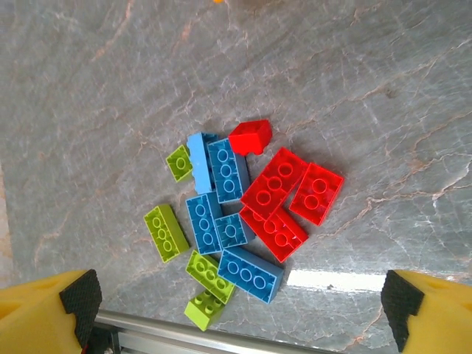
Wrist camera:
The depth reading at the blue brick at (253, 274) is 29.1 cm.
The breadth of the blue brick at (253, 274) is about 3.7 cm.
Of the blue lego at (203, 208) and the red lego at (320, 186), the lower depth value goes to the red lego.
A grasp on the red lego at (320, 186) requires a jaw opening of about 3.1 cm.
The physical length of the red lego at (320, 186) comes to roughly 4.6 cm.
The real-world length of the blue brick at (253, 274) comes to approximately 6.7 cm.
